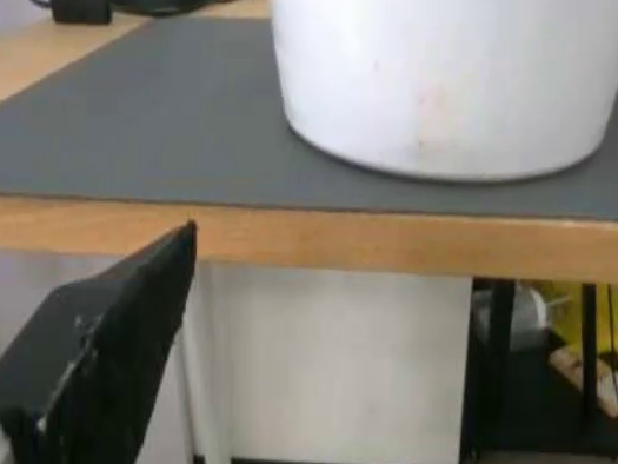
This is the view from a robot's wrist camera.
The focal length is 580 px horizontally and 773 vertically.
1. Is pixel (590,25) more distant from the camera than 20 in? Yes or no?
No.
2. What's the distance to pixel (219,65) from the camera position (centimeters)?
48.1 cm.
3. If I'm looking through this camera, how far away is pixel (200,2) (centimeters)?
72.0 cm.
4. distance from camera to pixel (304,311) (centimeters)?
109.7 cm.
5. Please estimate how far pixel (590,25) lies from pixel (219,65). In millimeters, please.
302 mm.
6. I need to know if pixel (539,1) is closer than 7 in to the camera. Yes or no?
No.
